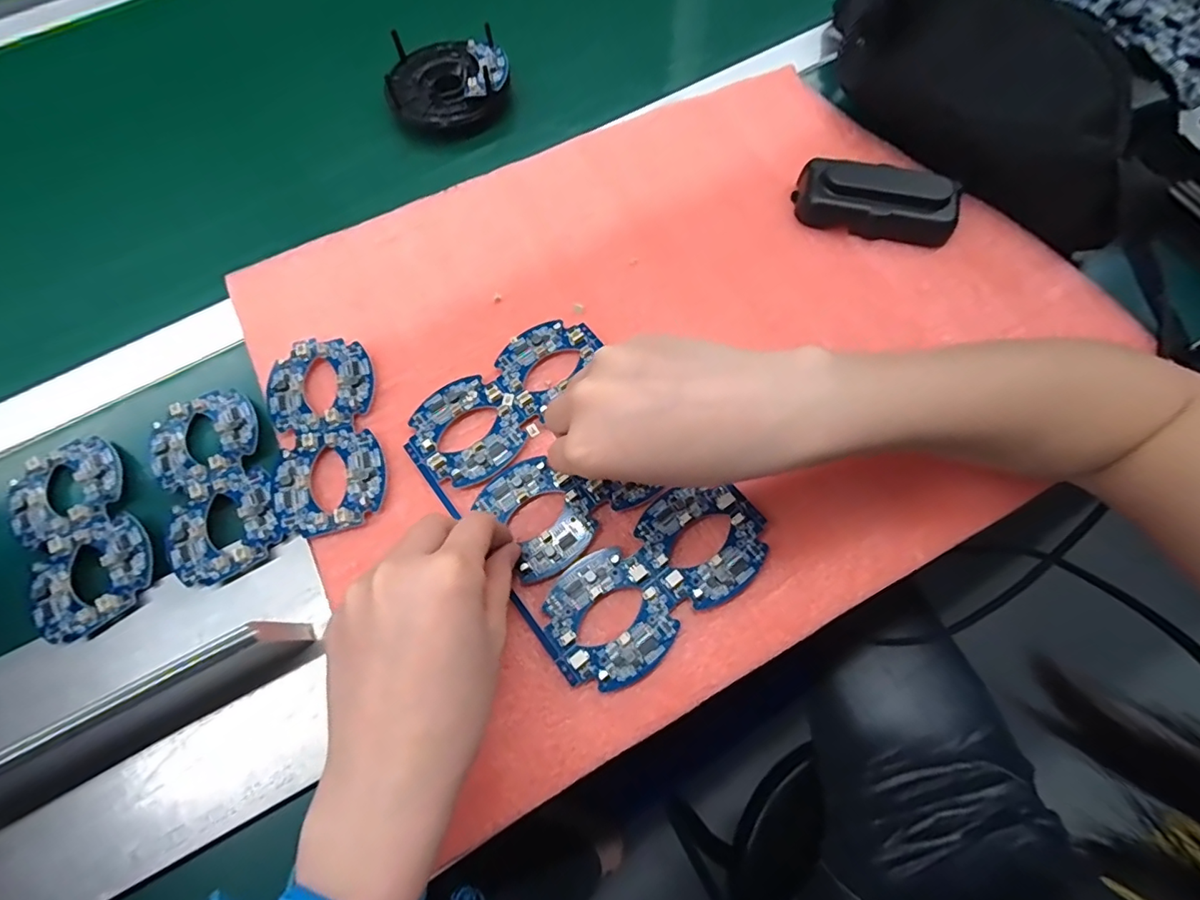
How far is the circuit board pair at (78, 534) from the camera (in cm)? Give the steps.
Edge pixels: (32, 457), (91, 636)
Real size: about 11.2 cm
Size in the image = sqrt((91 - 32)^2 + (636 - 457)^2) = 188 px
Focal length: about 520 px
Depth = focal length * real size / size in the image = 520 * 11.2 / 188 = 31.0 cm
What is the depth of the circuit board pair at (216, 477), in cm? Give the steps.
Edge pixels: (193, 399), (231, 579)
Real size: about 11.4 cm
Size in the image = sqrt((231 - 193)^2 + (579 - 399)^2) = 184 px
Depth = focal length * real size / size in the image = 520 * 11.4 / 184 = 32.2 cm
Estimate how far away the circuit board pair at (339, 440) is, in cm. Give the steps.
Edge pixels: (312, 338), (326, 534)
Real size: about 12.3 cm
Size in the image = sqrt((326 - 312)^2 + (534 - 338)^2) = 196 px
Depth = focal length * real size / size in the image = 520 * 12.3 / 196 = 32.6 cm
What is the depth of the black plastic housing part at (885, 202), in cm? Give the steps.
Edge pixels: (794, 191), (959, 214)
Real size: about 11.8 cm
Size in the image = sqrt((959 - 794)^2 + (214 - 191)^2) = 167 px
Depth = focal length * real size / size in the image = 520 * 11.8 / 167 = 36.7 cm
